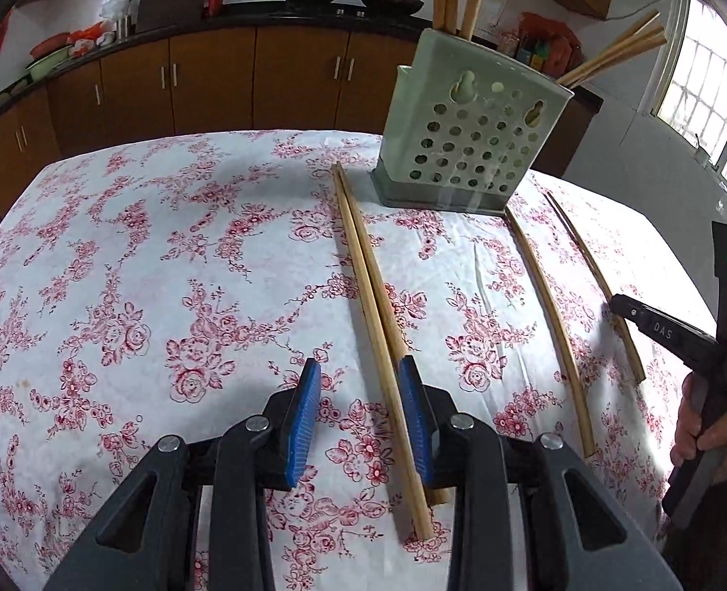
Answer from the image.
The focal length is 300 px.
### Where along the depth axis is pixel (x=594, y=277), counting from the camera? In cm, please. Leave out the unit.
24.3

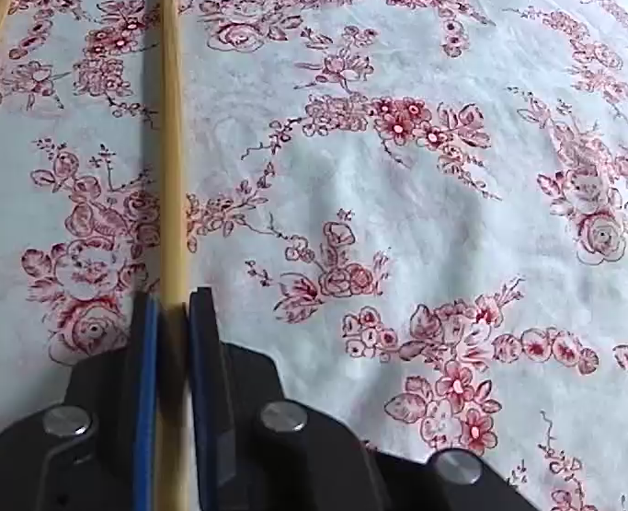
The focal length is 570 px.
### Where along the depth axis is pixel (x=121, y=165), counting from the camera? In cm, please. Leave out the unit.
15.0

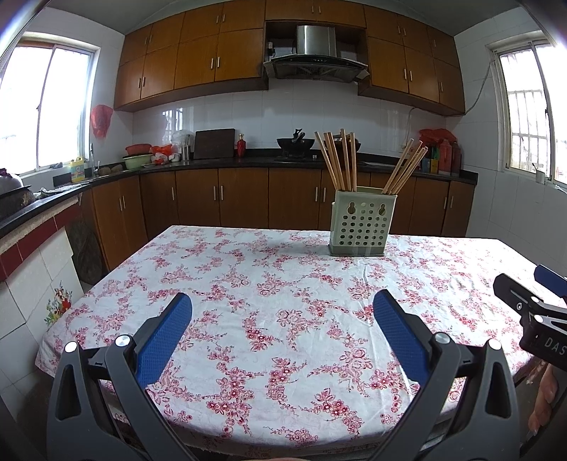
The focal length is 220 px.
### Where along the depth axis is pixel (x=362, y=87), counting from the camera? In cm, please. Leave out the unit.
161.7

